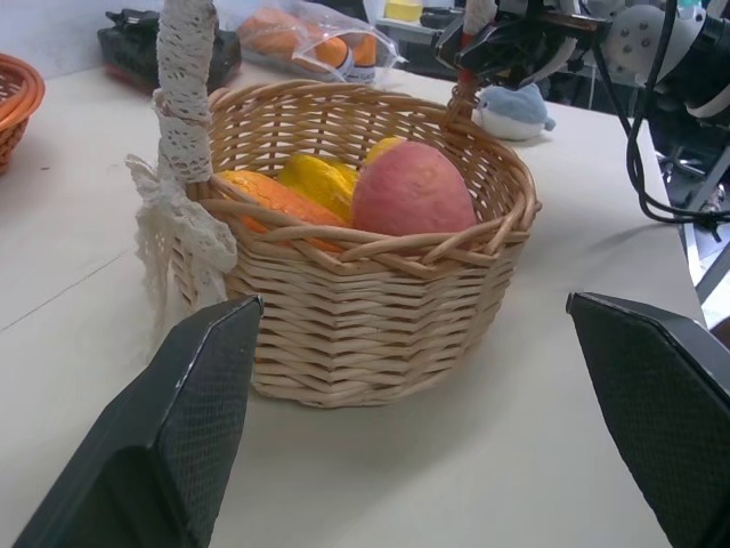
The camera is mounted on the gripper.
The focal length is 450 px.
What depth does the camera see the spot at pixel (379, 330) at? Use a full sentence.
Measured from the camera, the spot at pixel (379, 330) is 19.3 cm away.

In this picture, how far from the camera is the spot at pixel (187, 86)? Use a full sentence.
In camera coordinates, the spot at pixel (187, 86) has a depth of 15.4 cm.

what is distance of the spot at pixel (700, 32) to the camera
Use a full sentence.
Relative to the camera, the spot at pixel (700, 32) sits at a depth of 29.8 cm.

